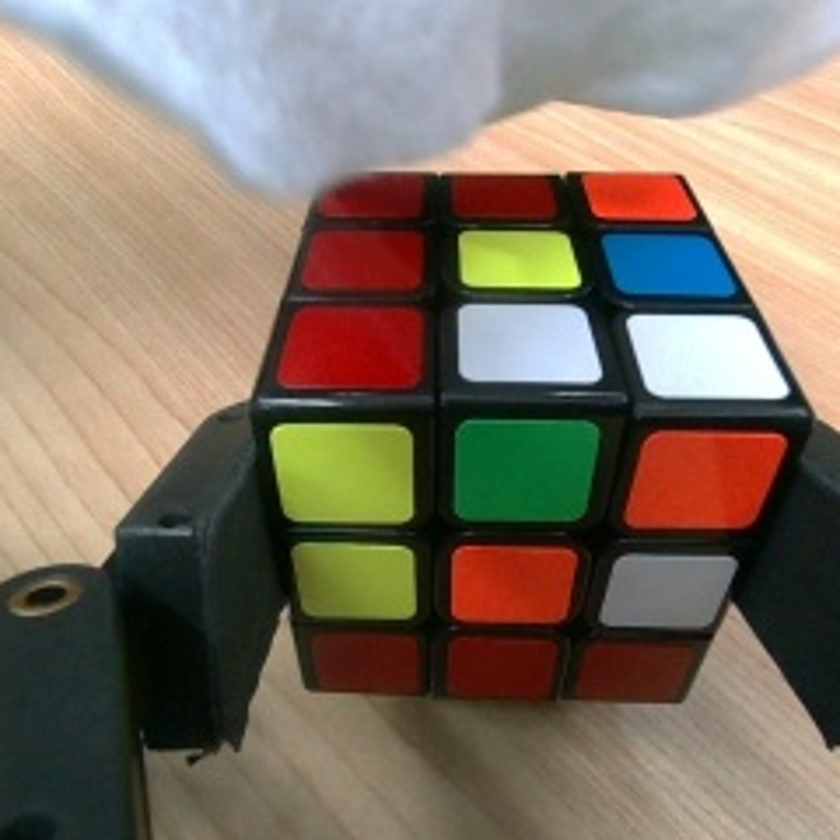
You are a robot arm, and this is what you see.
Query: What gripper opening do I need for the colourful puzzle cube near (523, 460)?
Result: 5.3 centimeters
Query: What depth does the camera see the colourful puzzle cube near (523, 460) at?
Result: 7.4 centimeters
